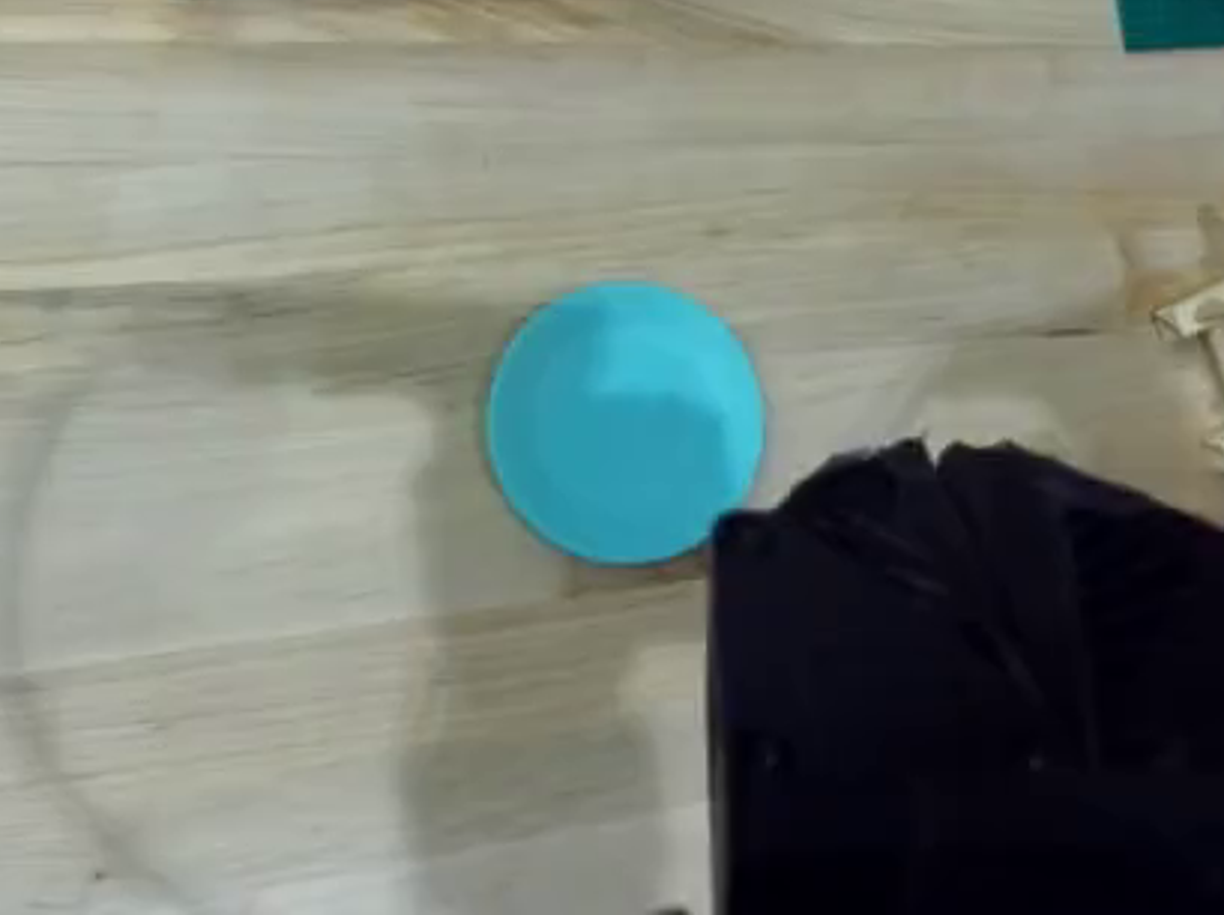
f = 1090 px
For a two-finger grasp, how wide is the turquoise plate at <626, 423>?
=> roughly 0.12m
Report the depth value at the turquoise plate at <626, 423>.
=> The turquoise plate at <626, 423> sits about 0.45m away.
